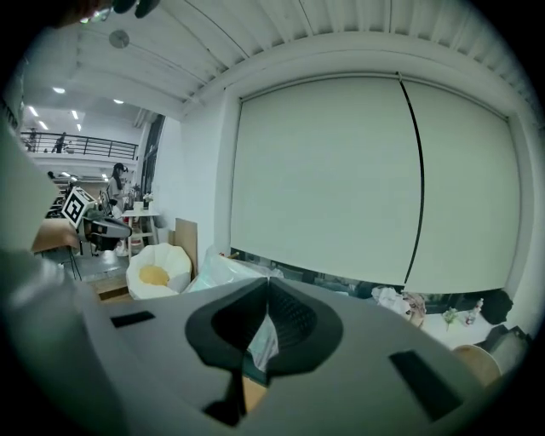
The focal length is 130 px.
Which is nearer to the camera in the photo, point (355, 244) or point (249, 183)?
point (355, 244)

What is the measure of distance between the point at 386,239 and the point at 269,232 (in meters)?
0.988

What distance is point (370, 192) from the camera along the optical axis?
81.4 centimetres

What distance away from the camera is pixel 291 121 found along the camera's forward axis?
1053mm

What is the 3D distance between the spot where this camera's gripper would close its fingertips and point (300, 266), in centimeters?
109.8

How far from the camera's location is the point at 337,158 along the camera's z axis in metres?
0.906

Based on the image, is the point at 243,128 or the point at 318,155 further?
the point at 243,128

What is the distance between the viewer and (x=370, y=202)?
816 mm

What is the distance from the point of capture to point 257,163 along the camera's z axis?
1.249 metres

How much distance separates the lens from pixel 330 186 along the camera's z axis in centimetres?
94.8

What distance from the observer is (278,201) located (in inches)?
45.83

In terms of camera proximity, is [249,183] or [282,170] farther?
[249,183]

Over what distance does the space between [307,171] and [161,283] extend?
2.008 m

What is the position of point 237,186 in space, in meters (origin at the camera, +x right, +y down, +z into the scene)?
(-0.379, -0.329, 1.387)

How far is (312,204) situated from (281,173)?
0.403 m

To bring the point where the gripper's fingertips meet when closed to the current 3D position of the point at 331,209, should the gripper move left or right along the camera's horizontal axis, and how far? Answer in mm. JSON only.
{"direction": "right", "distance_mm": 479}

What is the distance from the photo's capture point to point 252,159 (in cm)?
127.5

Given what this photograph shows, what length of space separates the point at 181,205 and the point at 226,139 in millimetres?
1128

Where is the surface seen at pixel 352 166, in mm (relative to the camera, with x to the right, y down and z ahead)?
(619, -378, 860)

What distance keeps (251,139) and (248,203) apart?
709 millimetres

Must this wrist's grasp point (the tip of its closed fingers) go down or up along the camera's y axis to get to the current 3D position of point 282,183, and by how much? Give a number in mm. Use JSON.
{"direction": "up", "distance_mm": 343}

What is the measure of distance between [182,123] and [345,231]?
2.842m

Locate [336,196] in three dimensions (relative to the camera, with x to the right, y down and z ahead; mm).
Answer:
(508, -151, 932)

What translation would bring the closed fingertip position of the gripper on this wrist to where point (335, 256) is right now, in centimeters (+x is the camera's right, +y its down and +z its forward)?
(52.3, 28.0, 85.0)

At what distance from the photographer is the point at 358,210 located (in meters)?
0.861
